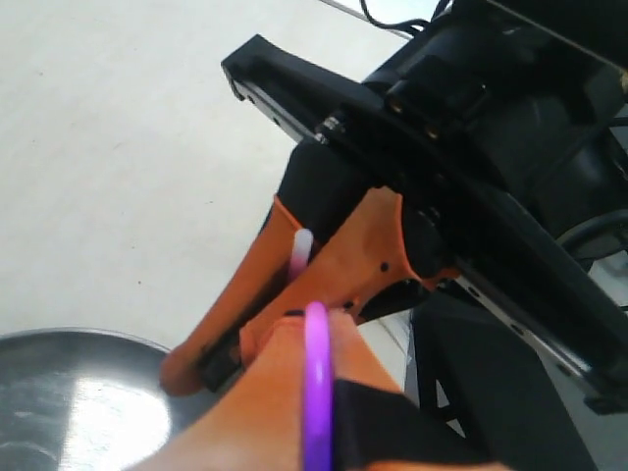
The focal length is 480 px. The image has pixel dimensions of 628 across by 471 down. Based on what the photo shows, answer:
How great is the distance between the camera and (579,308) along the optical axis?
12.6 centimetres

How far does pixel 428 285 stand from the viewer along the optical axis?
14.5cm

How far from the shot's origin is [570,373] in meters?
0.13

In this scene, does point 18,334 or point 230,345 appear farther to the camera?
point 18,334

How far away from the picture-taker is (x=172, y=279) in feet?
1.16

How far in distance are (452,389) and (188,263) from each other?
0.778 feet

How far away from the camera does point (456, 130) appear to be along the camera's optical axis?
134mm

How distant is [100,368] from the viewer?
298mm

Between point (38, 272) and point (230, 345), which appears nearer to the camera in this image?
point (230, 345)

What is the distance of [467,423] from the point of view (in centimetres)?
40.1

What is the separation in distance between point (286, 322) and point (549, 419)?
15.56 inches

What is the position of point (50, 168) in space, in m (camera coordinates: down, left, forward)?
(-0.035, 0.200, 0.372)

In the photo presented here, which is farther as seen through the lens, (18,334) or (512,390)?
(512,390)

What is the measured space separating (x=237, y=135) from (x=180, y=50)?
0.400 ft

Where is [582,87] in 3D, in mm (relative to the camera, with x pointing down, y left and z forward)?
(-38, -82, 148)

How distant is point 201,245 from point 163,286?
0.04m

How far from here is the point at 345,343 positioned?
0.314 feet

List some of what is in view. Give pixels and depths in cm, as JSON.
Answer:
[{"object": "plate", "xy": [59, 402], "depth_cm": 28.4}, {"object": "stick", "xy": [316, 392], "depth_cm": 7.9}]
